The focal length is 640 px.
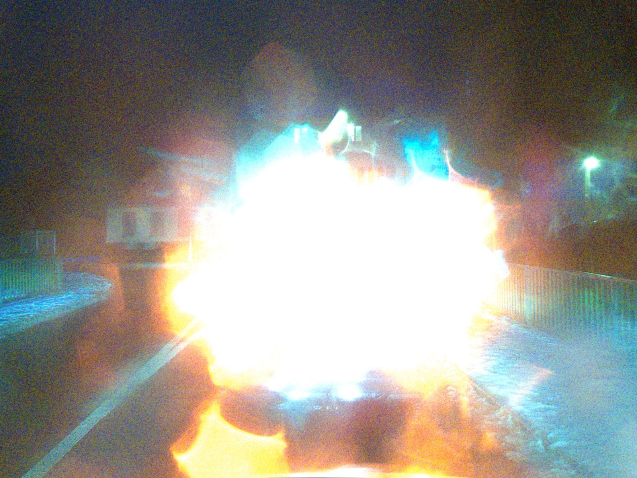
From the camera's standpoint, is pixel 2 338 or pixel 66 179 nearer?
pixel 2 338

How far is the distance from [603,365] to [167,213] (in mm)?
45426

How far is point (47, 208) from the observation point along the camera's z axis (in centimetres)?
6197

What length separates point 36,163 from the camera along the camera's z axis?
207ft

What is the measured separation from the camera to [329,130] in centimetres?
4950

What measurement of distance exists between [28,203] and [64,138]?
7900 mm

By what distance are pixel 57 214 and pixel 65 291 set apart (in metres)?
48.7

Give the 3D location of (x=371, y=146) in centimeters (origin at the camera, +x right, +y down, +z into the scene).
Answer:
(404, -671, 4900)

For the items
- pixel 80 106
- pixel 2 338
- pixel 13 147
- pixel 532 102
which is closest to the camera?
pixel 2 338

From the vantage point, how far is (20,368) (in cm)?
787

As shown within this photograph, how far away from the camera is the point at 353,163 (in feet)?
161

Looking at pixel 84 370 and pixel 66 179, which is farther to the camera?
pixel 66 179

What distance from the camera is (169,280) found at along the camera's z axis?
49.9 m

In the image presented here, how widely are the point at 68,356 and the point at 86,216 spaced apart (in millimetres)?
56913

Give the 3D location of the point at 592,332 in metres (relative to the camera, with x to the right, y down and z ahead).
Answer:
(3.46, 1.12, 8.16)

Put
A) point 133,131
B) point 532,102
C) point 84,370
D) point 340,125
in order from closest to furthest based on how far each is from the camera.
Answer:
point 84,370 → point 532,102 → point 340,125 → point 133,131

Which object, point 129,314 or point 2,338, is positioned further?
point 129,314

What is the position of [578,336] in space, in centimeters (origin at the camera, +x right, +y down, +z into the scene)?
(346, 124, 859)

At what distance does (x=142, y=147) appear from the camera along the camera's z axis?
69.3 metres

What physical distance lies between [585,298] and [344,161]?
41354 mm

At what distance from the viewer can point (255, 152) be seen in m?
50.4

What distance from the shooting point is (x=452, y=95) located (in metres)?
26.0

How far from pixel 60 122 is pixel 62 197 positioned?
27.2 feet
